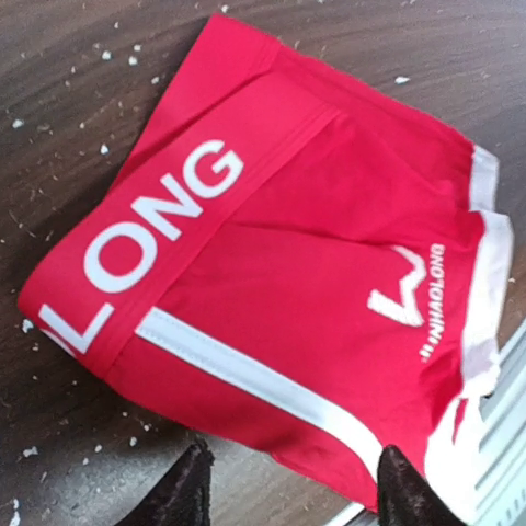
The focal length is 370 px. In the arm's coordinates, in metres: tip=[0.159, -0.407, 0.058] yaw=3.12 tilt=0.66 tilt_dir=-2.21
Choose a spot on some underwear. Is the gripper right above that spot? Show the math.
Underwear: pixel (284, 276)
Going straight down, the gripper lands at: (270, 440)
Error right in the picture: about 0.008 m
Error up in the picture: about 0.054 m
Picture right, in the arm's axes = (cos(yaw), sin(yaw)) = (cos(3.12), sin(3.12)) = (-1.000, 0.022)
Picture up, in the arm's axes = (-sin(yaw), cos(yaw)) = (-0.022, -1.000)
Move = error right * picture right + error up * picture up = 0.008 * (-1.000, 0.022) + 0.054 * (-0.022, -1.000) = (-0.009, -0.054) m
Target = tip + move = (0.159, -0.407) + (-0.009, -0.054) = (0.150, -0.461) m
Length of the move = sqrt((-0.009)^2 + (-0.054)^2) = 0.055 m
Lined up (within 0.02 m)? 0.055 >= 0.02, so no
